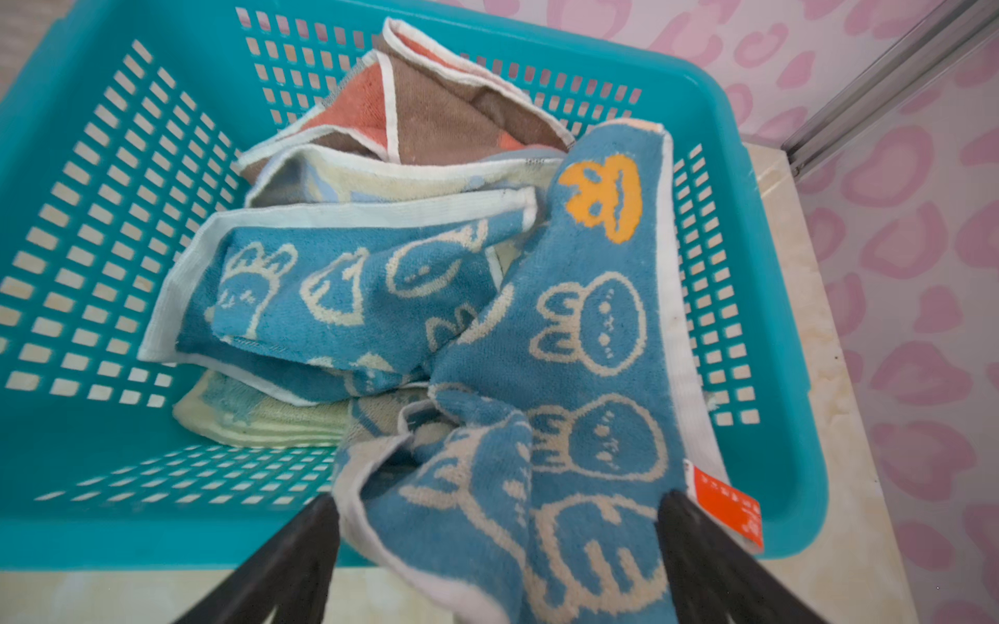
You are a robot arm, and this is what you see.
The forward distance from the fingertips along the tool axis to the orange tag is 2 centimetres.
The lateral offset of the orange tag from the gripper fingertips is 9 centimetres to the right.
